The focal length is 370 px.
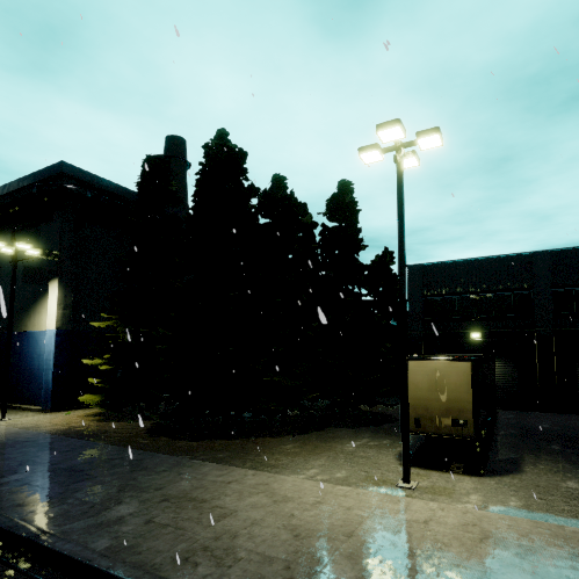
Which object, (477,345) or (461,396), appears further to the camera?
(477,345)

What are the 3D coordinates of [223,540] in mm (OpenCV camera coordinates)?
(-1232, 4773, 6796)

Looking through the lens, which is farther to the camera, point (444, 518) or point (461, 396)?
point (461, 396)

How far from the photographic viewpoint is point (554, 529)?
665 centimetres

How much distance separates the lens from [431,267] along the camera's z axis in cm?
2643

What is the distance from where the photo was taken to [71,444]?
14662mm

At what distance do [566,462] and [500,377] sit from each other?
12.6 metres

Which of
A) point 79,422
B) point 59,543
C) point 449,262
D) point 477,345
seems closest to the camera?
point 59,543

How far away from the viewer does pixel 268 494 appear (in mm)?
8961

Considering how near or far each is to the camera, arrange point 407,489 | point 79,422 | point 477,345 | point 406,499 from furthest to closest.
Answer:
point 477,345 → point 79,422 → point 407,489 → point 406,499

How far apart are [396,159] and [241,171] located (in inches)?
467

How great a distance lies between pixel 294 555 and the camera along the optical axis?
6.16 metres

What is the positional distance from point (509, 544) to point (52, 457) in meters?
13.8

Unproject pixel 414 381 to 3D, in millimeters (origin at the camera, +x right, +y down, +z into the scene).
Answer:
(4109, 3002, 11558)

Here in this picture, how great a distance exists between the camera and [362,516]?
7.54 metres

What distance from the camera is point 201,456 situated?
517 inches

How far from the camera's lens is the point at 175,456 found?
12667mm

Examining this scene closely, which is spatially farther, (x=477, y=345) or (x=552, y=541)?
(x=477, y=345)

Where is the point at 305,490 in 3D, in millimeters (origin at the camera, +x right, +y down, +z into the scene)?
(449, 5206, 9187)

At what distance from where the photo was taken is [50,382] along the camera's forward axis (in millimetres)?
24057

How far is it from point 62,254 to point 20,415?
10.2 m

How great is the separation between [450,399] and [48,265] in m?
27.1

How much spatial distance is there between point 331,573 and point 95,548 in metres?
4.34
